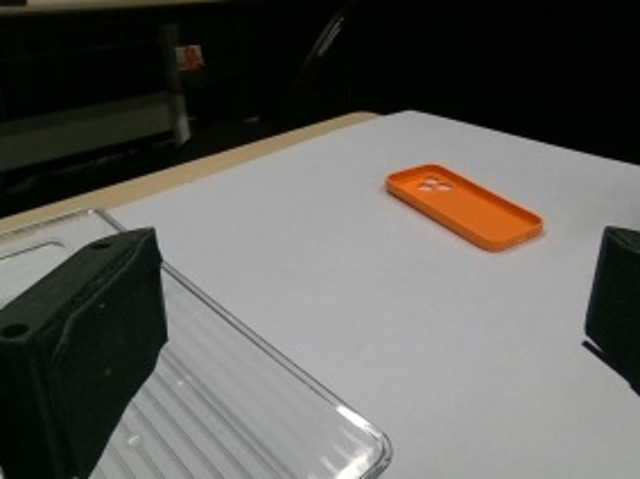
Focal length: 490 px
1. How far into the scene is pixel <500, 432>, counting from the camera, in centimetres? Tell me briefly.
In this image, the depth of pixel <500, 432> is roughly 25.1 cm.
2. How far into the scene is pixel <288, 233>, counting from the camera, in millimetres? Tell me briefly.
From the lens, pixel <288, 233> is about 435 mm away.
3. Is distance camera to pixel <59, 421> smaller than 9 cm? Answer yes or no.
Yes.
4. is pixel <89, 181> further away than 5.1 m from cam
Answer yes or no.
No.
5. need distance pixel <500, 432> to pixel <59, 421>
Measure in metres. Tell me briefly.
Taking depth into account, pixel <500, 432> and pixel <59, 421> are 0.240 m apart.
